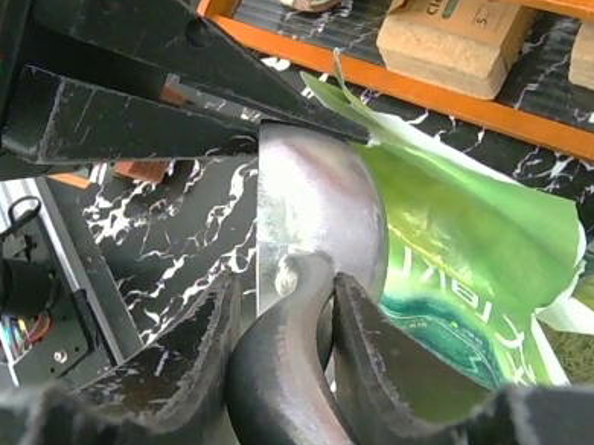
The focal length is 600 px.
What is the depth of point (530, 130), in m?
0.465
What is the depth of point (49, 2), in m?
0.134
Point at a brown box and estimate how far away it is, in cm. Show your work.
Location: (453, 38)
Endpoints: (385, 17), (516, 57)
Apparent size = √((516 - 385)² + (57 - 17)²) = 137 px
Physical size ≈ 10.8 cm
Depth = focal length · physical size / apparent size = 600 · 10.8 / 137 = 47.3 cm
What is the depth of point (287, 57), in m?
0.582
